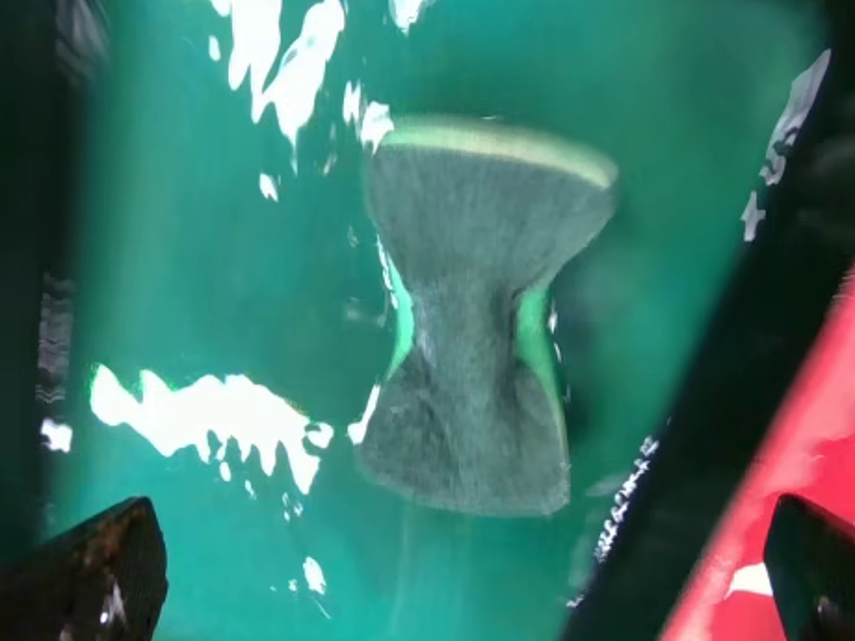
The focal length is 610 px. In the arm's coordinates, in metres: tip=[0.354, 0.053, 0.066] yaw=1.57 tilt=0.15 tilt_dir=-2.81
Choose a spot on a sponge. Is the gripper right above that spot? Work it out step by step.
Sponge: at (476, 333)
Where the gripper would land: (473, 403)
Gap right in the image ≈ 0.000 m
Gap up in the image ≈ 0.018 m
Image right, in the arm's axes = (cos(yaw), sin(yaw)) = (cos(1.57), sin(1.57)) = (0.001, 1.000)
Image up, in the arm's axes = (-sin(yaw), cos(yaw)) = (-1.000, 0.001)
Move = gap right × image right + gap up × image up = 0.000 × (0.001, 1.000) + 0.018 × (-1.000, 0.001) = (-0.018, 0.000) m
New position = tip + move = (0.354, 0.053) + (-0.018, 0.000) = (0.336, 0.053) m
Distance to move = √((-0.018)² + 0.000²) = 0.018 m
Lined up (within 0.02 m)? 0.018 < 0.02, so yes
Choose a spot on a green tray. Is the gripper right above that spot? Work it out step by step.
Green tray: at (207, 259)
Where the gripper would land: (473, 403)
Gap right in the image ≈ -0.074 m
Gap up in the image ≈ 0.026 m
Image right, in the arm's axes = (cos(yaw), sin(yaw)) = (cos(1.57), sin(1.57)) = (0.001, 1.000)
Image up, in the arm's axes = (-sin(yaw), cos(yaw)) = (-1.000, 0.001)
Move = gap right × image right + gap up × image up = -0.074 × (0.001, 1.000) + 0.026 × (-1.000, 0.001) = (-0.026, -0.074) m
New position = tip + move = (0.354, 0.053) + (-0.026, -0.074) = (0.328, -0.021) m
Distance to move = √((-0.026)² + (-0.074)²) = 0.078 m
Lined up (within 0.02 m)? 0.078 ≥ 0.02, so no
